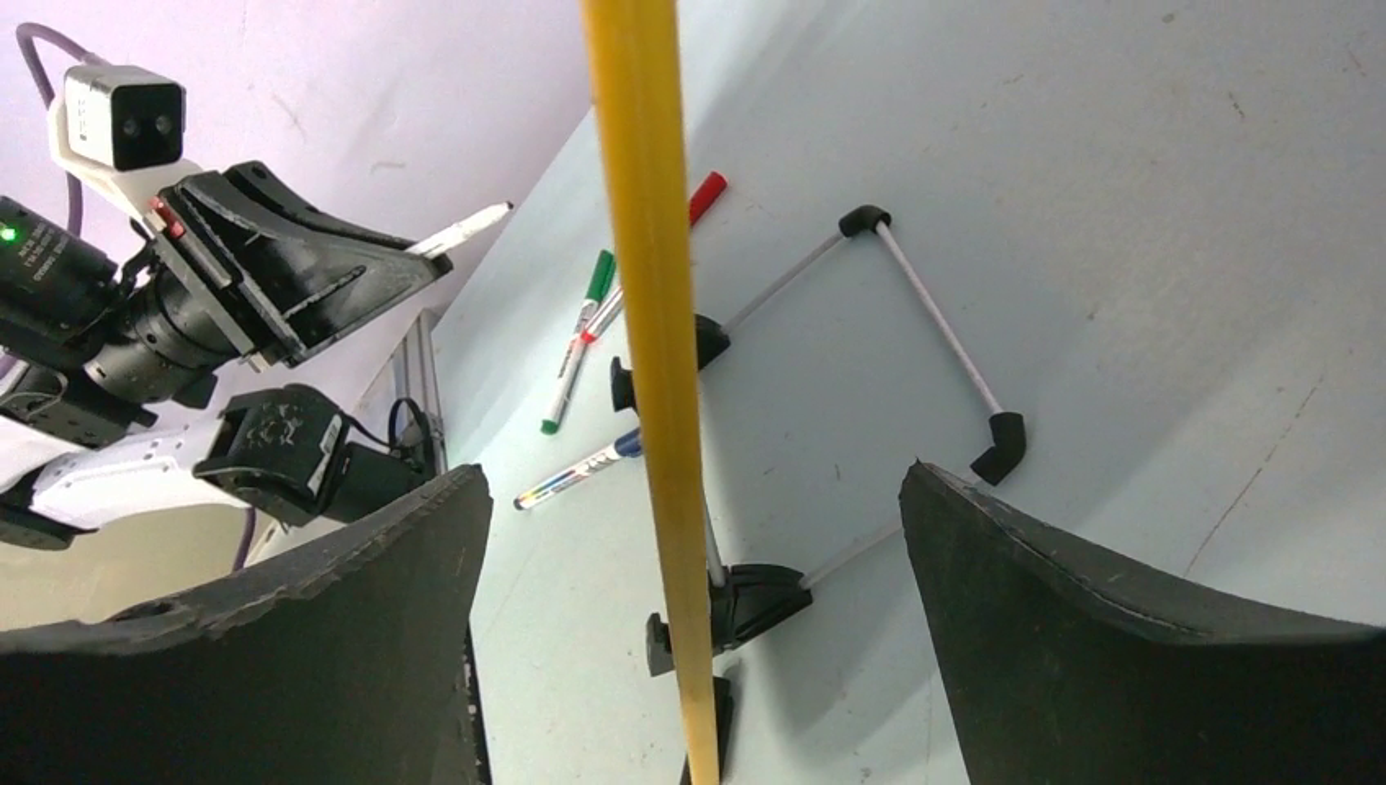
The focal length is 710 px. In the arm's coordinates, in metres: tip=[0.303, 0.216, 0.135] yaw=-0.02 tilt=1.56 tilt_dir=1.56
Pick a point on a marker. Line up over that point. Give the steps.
Marker: at (623, 448)
Where the gripper would land: (964, 630)
Gap right in the image ≈ -0.161 m
Gap up in the image ≈ 0.139 m
Image right, in the arm's axes = (cos(yaw), sin(yaw)) = (cos(-0.02), sin(-0.02)) = (1.000, -0.020)
Image up, in the arm's axes = (-sin(yaw), cos(yaw)) = (0.020, 1.000)
Move = gap right · image right + gap up · image up = -0.161 · (1.000, -0.020) + 0.139 · (0.020, 1.000) = (-0.158, 0.142) m
Goal = tip + move = (0.303, 0.216) + (-0.158, 0.142) = (0.145, 0.358) m
Distance to move = √((-0.158)² + 0.142²) = 0.212 m
Lined up already (within 0.02 m)? 0.212 ≥ 0.02, so no
